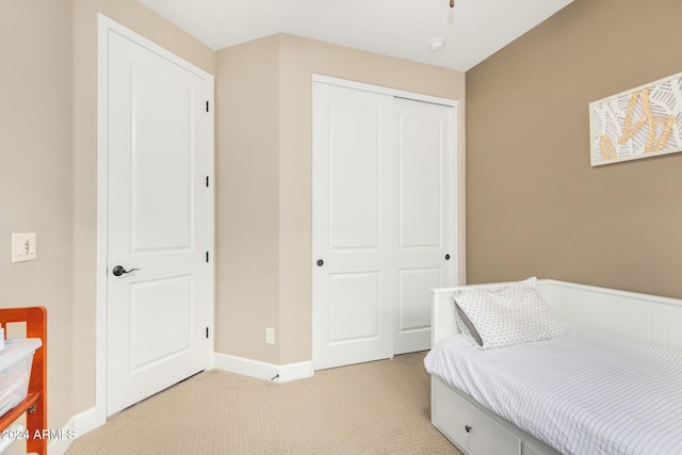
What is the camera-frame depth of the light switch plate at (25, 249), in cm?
133.5
